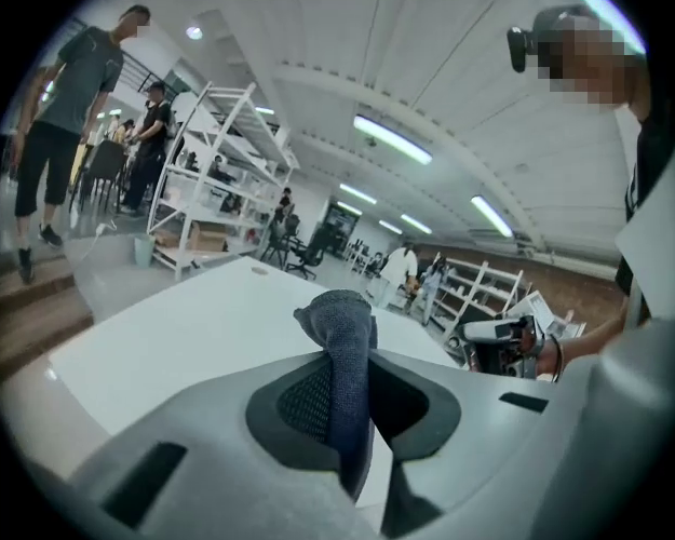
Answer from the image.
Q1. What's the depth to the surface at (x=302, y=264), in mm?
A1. Maybe 3195mm.

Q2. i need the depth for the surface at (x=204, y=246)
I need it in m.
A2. Roughly 1.621m from the viewpoint.

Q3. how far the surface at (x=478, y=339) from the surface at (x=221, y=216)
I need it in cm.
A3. Best guess: 246.4cm.

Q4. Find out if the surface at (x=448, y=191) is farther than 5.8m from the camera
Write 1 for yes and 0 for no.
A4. 0

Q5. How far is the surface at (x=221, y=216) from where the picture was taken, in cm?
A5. Maybe 180.3cm.

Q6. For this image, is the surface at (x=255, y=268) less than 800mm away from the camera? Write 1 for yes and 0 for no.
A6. 1

